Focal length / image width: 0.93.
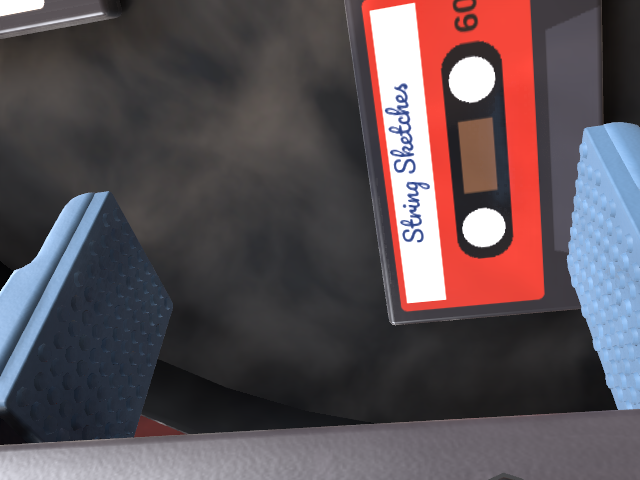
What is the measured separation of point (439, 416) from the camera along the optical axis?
0.204m

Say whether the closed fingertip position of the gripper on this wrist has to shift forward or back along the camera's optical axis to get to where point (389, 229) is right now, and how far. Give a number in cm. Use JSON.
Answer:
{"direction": "forward", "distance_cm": 4.3}

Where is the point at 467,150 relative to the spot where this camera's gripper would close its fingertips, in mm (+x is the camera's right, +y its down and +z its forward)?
(35, -22, 33)

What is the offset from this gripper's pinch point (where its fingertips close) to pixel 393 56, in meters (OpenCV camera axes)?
(0.014, -0.046, 0.027)

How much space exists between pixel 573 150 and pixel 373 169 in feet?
0.177

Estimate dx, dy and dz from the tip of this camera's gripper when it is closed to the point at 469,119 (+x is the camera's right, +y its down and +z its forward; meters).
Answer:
(0.035, -0.030, 0.030)

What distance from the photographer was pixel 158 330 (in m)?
0.140

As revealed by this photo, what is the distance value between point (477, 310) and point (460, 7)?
0.282 ft

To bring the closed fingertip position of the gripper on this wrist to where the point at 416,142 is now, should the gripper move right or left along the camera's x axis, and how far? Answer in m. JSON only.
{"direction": "right", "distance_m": 0.021}

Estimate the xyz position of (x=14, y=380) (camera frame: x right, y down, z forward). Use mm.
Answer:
(-47, 22, 92)

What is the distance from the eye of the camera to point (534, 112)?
158 mm

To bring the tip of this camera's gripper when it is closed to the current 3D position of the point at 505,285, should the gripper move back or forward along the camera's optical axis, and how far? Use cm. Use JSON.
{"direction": "forward", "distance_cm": 4.4}

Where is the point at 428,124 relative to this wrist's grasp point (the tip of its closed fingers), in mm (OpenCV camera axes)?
(24, -29, 32)

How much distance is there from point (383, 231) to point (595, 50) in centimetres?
7.3

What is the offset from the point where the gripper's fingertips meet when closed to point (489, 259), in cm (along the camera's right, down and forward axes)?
(4.4, 0.8, 4.2)

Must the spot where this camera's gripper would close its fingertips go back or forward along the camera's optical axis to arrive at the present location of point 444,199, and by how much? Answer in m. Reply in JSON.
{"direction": "forward", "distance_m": 0.038}

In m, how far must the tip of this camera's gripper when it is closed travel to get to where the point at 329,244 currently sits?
0.059

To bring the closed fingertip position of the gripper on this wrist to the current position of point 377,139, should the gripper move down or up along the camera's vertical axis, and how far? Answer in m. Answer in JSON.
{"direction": "up", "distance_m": 0.026}

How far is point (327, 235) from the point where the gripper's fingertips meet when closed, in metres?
0.058

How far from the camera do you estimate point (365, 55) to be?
159 millimetres
